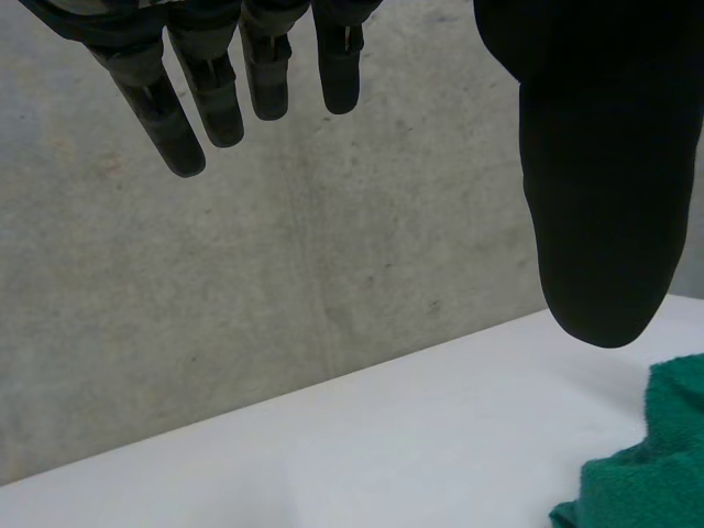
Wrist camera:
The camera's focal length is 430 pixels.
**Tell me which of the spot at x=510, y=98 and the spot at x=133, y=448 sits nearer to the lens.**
the spot at x=133, y=448

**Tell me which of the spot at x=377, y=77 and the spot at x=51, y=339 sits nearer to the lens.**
the spot at x=51, y=339

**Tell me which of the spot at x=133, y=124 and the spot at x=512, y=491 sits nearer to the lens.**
the spot at x=512, y=491

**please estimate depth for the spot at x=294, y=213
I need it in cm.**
69.2 cm

